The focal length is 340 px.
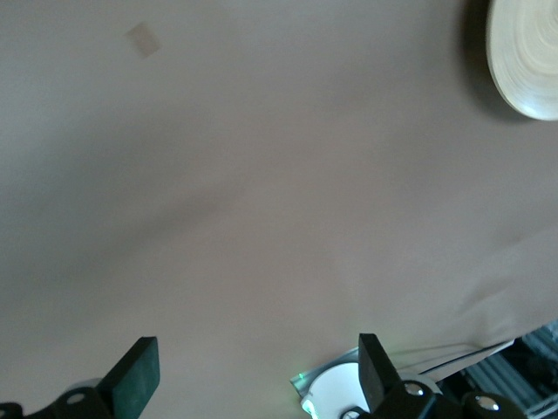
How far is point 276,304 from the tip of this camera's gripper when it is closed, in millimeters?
431

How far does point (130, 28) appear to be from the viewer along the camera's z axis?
36.3 centimetres

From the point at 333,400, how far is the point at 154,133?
22.77 inches

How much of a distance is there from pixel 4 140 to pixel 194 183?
0.22m

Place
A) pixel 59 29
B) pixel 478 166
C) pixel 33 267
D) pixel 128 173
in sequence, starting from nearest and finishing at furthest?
pixel 59 29, pixel 128 173, pixel 33 267, pixel 478 166

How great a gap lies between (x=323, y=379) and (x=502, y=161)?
525 millimetres

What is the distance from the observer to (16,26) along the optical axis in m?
0.34

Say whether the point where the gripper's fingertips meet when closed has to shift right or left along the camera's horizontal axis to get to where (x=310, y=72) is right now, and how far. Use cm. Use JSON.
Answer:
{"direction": "right", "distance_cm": 4.7}

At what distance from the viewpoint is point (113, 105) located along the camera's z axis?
0.39m

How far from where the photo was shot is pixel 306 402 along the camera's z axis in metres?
0.69

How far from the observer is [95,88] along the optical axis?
0.38 metres

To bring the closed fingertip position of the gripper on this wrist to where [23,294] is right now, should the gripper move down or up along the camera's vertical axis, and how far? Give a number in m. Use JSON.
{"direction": "down", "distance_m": 0.052}

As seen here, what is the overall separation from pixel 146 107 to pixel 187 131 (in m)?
0.05

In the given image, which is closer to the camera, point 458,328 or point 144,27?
point 144,27

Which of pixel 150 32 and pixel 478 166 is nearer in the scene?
pixel 150 32

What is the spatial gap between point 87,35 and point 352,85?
1.032 feet

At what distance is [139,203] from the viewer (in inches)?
17.77

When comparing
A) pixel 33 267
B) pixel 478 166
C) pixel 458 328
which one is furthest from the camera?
pixel 458 328

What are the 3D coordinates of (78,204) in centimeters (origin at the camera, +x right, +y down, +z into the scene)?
(-26.4, -1.1, 43.4)

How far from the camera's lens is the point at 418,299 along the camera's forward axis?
0.66m

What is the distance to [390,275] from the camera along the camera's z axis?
0.61m

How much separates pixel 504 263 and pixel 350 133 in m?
0.45

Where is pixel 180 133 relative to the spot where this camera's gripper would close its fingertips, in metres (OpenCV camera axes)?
(-0.116, -0.163, 0.259)

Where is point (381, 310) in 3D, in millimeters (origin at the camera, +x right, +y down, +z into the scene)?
(192, 187, 650)

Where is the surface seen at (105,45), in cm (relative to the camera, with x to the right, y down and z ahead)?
(-19.2, -18.2, 36.5)

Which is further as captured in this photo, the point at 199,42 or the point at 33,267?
the point at 33,267

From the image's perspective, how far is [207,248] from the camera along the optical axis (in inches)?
19.90
